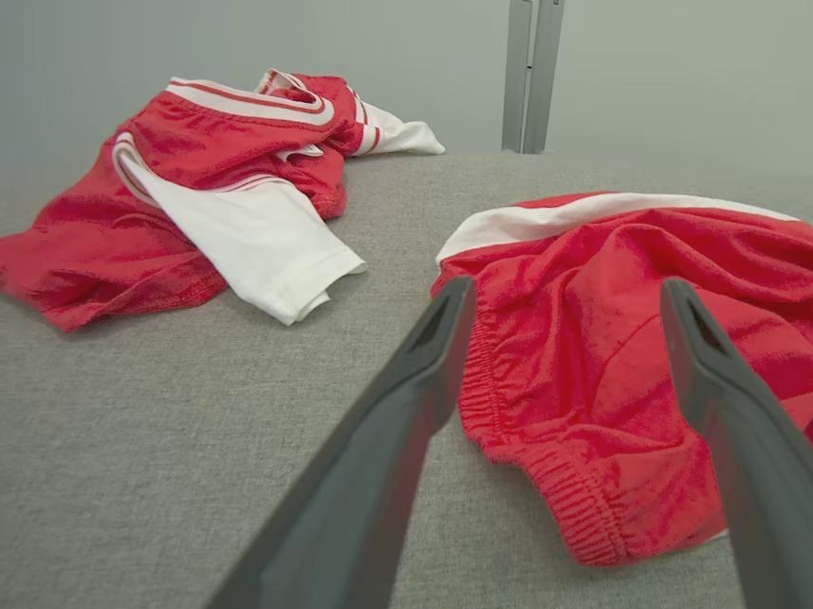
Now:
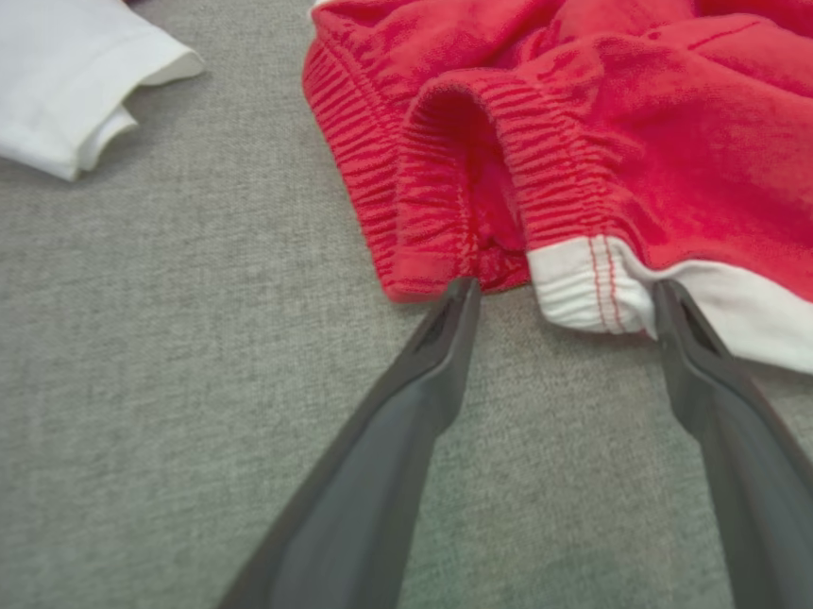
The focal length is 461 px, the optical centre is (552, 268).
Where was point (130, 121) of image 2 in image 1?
[327, 298]
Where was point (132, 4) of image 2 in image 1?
[329, 226]
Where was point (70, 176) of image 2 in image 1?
[289, 323]
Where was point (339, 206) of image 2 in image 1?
hidden
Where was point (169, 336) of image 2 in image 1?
[329, 418]
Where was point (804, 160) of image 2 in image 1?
hidden
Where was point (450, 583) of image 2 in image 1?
[455, 577]
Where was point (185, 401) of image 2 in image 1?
hidden
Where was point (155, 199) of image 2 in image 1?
[330, 342]
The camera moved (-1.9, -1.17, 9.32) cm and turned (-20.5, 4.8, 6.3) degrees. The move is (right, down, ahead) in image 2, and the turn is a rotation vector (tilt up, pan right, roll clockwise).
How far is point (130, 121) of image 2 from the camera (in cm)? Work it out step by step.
Match in image 1: (327, 298)
Lens distortion: too large to triangulate
Estimated depth ≈ 12.1 cm
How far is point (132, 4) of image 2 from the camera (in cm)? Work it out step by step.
Match in image 1: (329, 226)
Lens distortion: too large to triangulate
Estimated depth ≈ 16.7 cm
